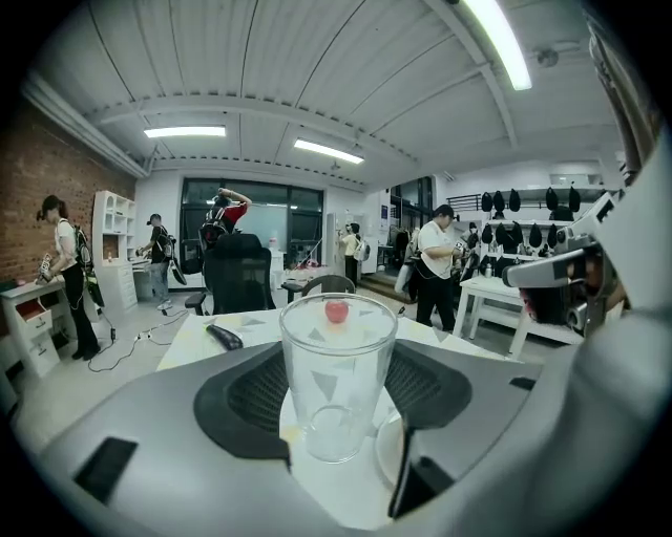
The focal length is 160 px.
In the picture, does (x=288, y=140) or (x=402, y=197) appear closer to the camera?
(x=288, y=140)

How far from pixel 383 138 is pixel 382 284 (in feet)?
10.026

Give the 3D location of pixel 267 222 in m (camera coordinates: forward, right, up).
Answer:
(3.699, -1.667, 1.042)

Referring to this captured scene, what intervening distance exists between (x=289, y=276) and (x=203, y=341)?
3356mm

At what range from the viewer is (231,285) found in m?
1.024

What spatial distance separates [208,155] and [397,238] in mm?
5963

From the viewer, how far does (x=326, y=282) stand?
170.0 centimetres

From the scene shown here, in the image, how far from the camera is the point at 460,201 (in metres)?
6.033

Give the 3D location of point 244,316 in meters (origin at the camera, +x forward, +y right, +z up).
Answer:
(0.489, -0.311, -0.179)

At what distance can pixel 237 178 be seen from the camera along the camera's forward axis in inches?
126.04

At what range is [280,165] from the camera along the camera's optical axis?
3311mm

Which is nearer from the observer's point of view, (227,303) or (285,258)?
(227,303)

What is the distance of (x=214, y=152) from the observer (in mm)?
2345

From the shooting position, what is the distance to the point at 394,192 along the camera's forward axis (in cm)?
549.8

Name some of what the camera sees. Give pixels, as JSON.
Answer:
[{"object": "upright clear glass", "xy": [337, 366]}]

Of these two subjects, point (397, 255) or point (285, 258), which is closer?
point (285, 258)

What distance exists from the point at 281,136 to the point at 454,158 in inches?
126.69

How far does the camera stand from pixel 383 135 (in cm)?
218.5
